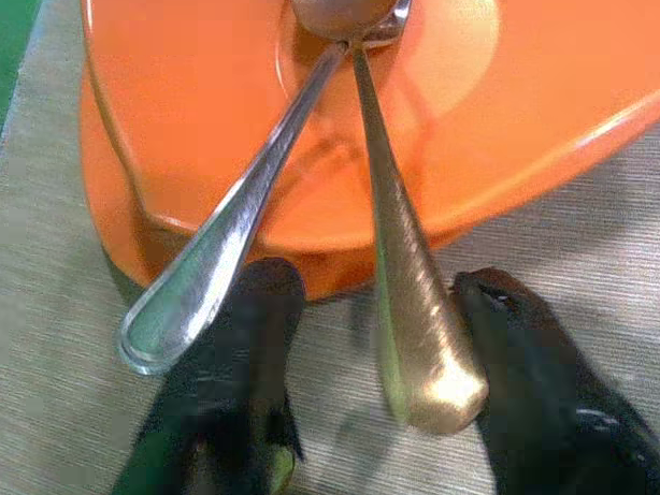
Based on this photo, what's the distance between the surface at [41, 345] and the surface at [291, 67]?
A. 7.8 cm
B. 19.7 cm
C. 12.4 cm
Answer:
B
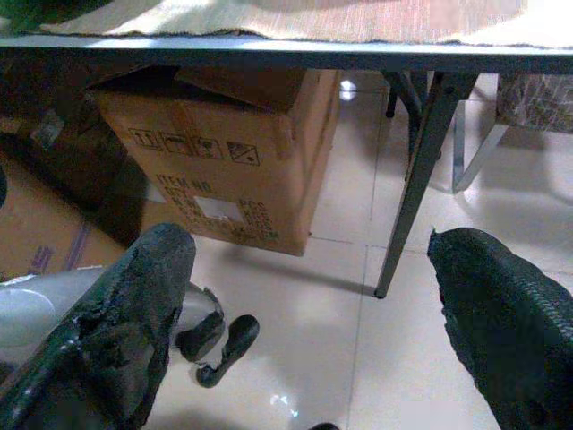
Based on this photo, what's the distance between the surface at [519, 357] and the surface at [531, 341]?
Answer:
0.5 cm
